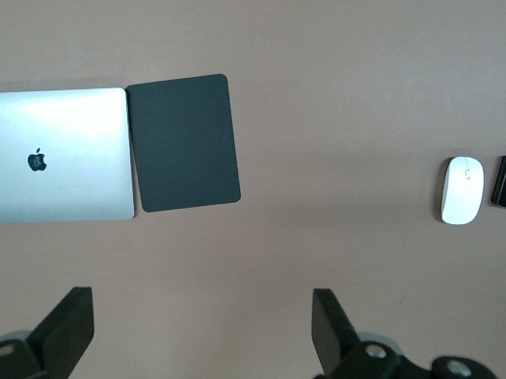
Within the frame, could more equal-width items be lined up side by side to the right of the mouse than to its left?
no
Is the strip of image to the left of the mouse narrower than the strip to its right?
no
